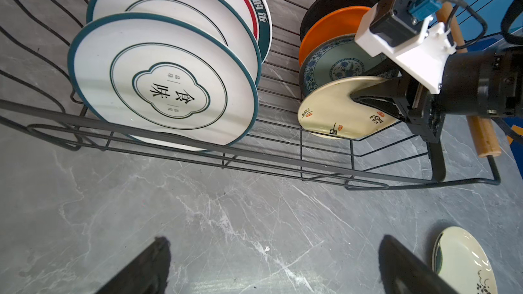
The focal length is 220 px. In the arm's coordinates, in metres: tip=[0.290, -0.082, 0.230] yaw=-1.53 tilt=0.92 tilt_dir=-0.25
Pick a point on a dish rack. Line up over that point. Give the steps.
Dish rack: pixel (25, 88)
Going straight down, the gripper lands at: (214, 233)
Error right in the picture ~ -0.241 m
Error up in the picture ~ 0.155 m
Picture right, in the arm's axes = (cos(yaw), sin(yaw)) = (cos(-1.53), sin(-1.53)) = (0.041, -0.999)
Picture up, in the arm's axes = (-sin(yaw), cos(yaw)) = (0.999, 0.041)
Move = error right * picture right + error up * picture up = -0.241 * (0.041, -0.999) + 0.155 * (0.999, 0.041) = (0.145, 0.247) m
New position = tip + move = (0.290, -0.082) + (0.145, 0.247) = (0.435, 0.165) m
Length of the move = sqrt(0.145**2 + 0.247**2) = 0.286 m
Already lined up (within 0.02 m)? 0.286 >= 0.02, so no
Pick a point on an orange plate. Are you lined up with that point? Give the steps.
Orange plate: pixel (339, 23)
Going straight down, the gripper lands at: (214, 233)
Error right in the picture ~ 0.138 m
Error up in the picture ~ 0.263 m
Picture right, in the arm's axes = (cos(yaw), sin(yaw)) = (cos(-1.53), sin(-1.53)) = (0.041, -0.999)
Picture up, in the arm's axes = (-sin(yaw), cos(yaw)) = (0.999, 0.041)
Move = error right * picture right + error up * picture up = 0.138 * (0.041, -0.999) + 0.263 * (0.999, 0.041) = (0.268, -0.127) m
New position = tip + move = (0.290, -0.082) + (0.268, -0.127) = (0.558, -0.209) m
Length of the move = sqrt(0.268**2 + (-0.127)**2) = 0.297 m
Lined up (within 0.02 m)? 0.297 >= 0.02, so no
